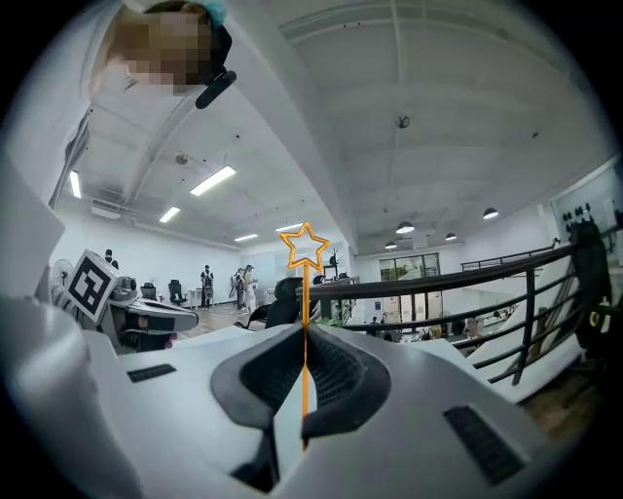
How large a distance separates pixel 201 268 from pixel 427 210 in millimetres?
8825

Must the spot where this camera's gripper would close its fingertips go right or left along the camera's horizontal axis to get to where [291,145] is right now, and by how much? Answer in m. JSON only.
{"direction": "left", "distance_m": 0.147}

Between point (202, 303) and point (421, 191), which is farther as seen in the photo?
point (202, 303)

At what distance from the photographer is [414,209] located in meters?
4.548

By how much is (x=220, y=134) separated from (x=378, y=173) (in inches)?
135.89

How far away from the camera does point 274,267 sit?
546.9cm

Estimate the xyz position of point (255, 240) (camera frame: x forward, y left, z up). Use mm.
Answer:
(6144, 2356, 485)

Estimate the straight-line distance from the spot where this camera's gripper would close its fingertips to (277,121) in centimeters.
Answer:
127.2

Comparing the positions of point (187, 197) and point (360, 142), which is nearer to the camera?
point (360, 142)

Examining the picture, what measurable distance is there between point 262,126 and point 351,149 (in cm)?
173.0

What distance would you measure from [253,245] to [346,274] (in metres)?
3.998

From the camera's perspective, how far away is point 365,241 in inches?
226.12

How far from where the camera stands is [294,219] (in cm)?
543.0

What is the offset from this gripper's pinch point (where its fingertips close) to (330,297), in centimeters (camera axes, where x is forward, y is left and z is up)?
(68.8, -12.4, -20.7)

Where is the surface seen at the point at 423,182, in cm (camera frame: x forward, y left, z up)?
(327.8, -321.2, 193.0)

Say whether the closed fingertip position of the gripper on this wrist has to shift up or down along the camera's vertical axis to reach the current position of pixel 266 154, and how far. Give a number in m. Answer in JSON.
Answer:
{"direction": "up", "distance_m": 2.020}

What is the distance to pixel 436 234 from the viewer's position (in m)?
4.771

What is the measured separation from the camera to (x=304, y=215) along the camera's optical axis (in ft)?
17.083

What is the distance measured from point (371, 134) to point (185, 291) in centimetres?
681.4

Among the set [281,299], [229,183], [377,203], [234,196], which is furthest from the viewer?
[377,203]

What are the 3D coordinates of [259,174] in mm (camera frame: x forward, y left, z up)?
(3123, 1183, 1802)

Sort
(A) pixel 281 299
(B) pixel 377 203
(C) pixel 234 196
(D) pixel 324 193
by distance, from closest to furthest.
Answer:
(A) pixel 281 299
(D) pixel 324 193
(C) pixel 234 196
(B) pixel 377 203

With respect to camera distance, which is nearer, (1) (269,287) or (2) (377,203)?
(2) (377,203)

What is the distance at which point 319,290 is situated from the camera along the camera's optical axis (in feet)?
2.695

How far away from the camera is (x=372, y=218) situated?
17.290ft

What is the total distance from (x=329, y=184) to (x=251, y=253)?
16.528 feet

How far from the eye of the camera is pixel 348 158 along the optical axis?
2731mm
